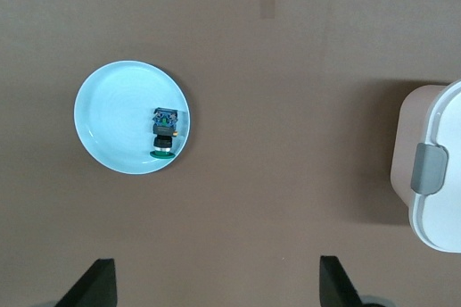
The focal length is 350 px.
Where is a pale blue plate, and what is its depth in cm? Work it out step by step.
Pixel: (119, 97)
Endpoints: (132, 61), (132, 173)
Size in the image = 173 − 61 = 112 px
True size ≈ 18.4 cm
Distance from the camera = focal length × true size / size in the image = 350 × 18.4 / 112 = 57.5 cm
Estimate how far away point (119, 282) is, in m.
0.64
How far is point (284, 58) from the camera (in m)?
0.55
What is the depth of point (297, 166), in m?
0.59
